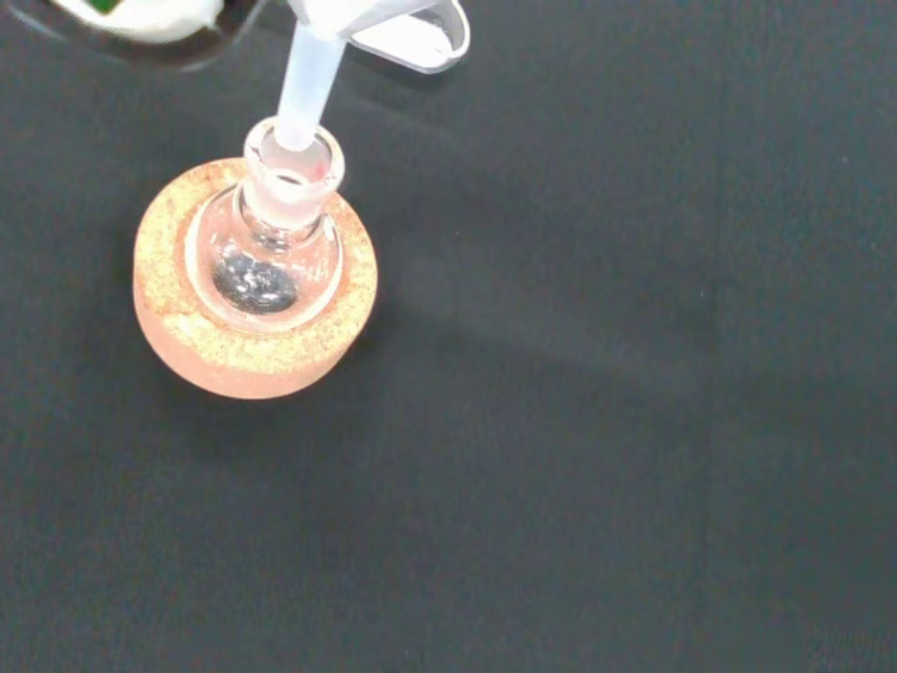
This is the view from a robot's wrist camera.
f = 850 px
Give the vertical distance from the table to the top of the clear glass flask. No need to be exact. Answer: 9 cm
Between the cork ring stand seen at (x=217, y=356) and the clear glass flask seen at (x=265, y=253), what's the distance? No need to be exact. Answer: 4 cm
